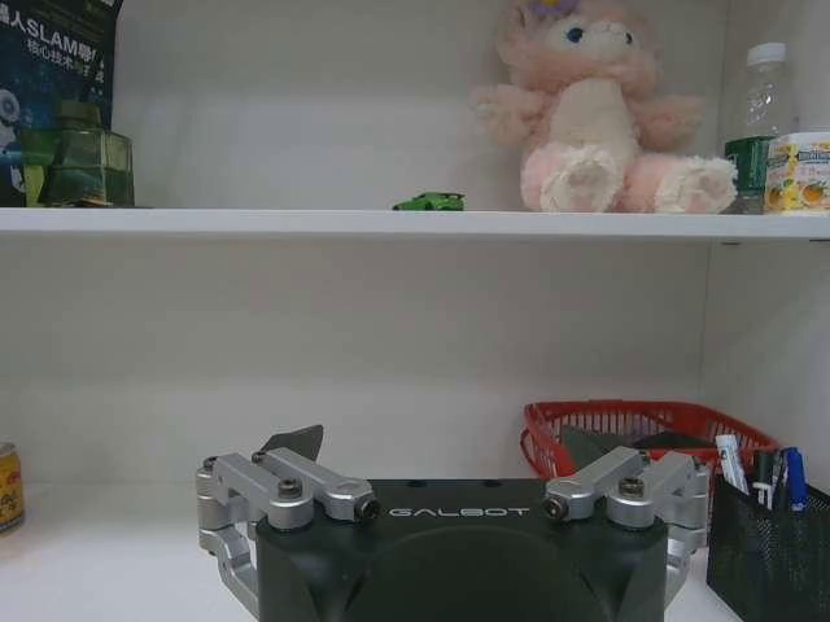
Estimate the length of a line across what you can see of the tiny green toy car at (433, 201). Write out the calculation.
Physical size ≈ 6.4 cm
Edge pixels: (402, 201), (464, 201)
Apparent size = 464 - 402 = 62 px
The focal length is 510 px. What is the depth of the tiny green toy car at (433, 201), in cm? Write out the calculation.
Distance from the camera = focal length × physical size / apparent size = 510 × 6.4 / 62 = 52.6 cm
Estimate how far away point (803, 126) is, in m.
0.52
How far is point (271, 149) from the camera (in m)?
0.65
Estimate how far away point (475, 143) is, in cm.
65.2
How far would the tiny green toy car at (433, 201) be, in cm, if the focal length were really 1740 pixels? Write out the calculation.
Distance from the camera = focal length × physical size / apparent size = 1740 × 6.4 / 62 = 179.6 cm
